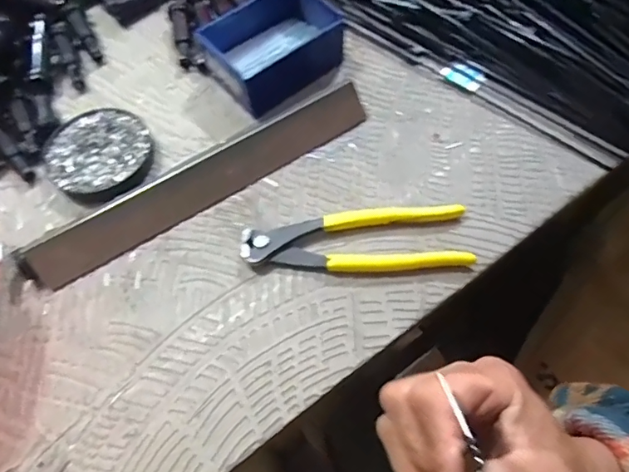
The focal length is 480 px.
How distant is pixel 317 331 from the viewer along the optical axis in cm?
32.9

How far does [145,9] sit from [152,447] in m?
0.416

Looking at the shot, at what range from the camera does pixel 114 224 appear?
1.235ft

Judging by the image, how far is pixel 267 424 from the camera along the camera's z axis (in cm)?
30.2

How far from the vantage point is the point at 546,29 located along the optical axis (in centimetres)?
40.0

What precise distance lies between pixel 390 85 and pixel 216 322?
10.35 inches

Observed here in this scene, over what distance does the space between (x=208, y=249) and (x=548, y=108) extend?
1.000 feet

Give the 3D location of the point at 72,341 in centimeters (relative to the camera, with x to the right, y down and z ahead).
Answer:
(-16.9, 7.4, 33.4)

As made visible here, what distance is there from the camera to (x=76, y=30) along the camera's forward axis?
46.1 centimetres

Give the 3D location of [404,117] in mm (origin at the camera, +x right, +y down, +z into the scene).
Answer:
(78, -102, 411)

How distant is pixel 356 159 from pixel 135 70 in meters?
0.236

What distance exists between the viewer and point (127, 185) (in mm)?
387

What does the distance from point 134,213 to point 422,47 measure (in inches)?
11.78

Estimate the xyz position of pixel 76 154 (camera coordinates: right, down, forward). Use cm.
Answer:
(-19.6, -6.7, 39.2)

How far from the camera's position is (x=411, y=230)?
0.360m

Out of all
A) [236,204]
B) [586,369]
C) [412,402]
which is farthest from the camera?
[586,369]

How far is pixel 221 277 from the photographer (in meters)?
0.348

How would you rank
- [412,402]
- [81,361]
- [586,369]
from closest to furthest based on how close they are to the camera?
1. [412,402]
2. [81,361]
3. [586,369]

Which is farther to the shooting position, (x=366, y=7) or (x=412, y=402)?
(x=366, y=7)

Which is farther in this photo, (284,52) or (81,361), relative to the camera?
(284,52)

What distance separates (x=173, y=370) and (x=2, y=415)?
0.113 m

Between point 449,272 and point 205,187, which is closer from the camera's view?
point 449,272

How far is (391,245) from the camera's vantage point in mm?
358
